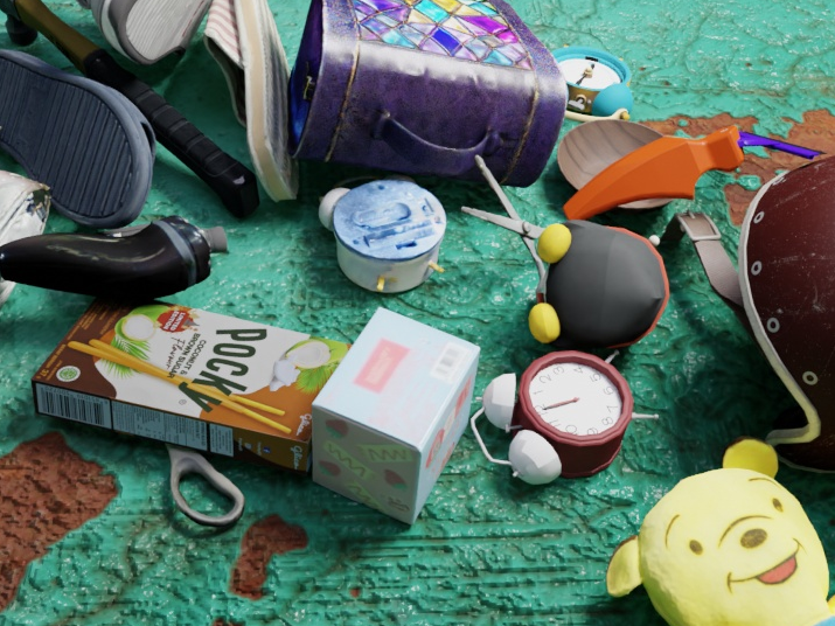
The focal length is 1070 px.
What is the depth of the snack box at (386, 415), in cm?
71.6
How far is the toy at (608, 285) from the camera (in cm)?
82.7
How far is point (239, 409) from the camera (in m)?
0.73
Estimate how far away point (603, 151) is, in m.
0.95
